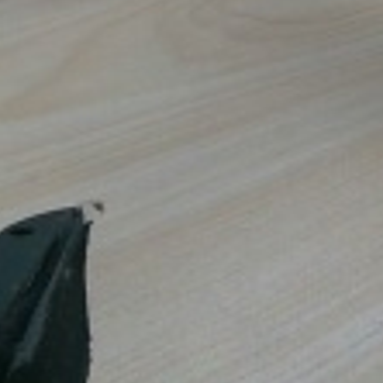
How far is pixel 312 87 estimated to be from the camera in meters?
0.227

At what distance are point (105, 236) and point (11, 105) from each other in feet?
0.173

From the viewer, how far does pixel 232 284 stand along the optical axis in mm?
169

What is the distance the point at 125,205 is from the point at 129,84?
0.048 metres

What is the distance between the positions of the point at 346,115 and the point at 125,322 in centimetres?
9.9

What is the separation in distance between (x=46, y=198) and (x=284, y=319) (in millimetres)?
63

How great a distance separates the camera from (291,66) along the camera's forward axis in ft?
0.765

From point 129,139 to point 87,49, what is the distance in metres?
0.042

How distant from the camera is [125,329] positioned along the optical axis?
0.157 m

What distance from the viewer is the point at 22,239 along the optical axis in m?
0.087

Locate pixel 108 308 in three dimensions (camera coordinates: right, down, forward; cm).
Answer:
(-1.7, 2.5, 16.0)

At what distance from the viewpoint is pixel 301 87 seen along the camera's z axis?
22.6 cm

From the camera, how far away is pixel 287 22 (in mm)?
252

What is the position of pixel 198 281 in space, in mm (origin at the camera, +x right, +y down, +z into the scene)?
(2, 20, 169)

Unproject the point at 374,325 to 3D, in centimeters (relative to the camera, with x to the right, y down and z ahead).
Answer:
(4.1, 3.0, 16.5)

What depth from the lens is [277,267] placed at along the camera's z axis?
174mm

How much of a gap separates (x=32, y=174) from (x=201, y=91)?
59 millimetres

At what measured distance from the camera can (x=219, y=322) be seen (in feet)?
0.528
